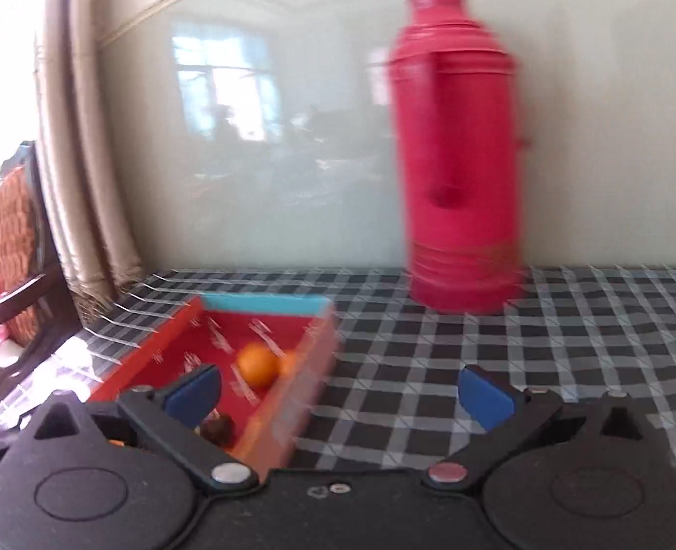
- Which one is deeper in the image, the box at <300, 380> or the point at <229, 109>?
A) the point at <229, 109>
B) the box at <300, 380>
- A) the point at <229, 109>
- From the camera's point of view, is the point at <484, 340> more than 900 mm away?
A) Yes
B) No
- B) No
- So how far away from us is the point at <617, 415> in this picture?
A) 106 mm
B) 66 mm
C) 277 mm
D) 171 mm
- B) 66 mm
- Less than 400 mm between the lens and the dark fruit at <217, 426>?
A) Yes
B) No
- A) Yes
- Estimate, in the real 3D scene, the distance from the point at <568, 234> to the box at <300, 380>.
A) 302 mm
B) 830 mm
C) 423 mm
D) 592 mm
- C) 423 mm
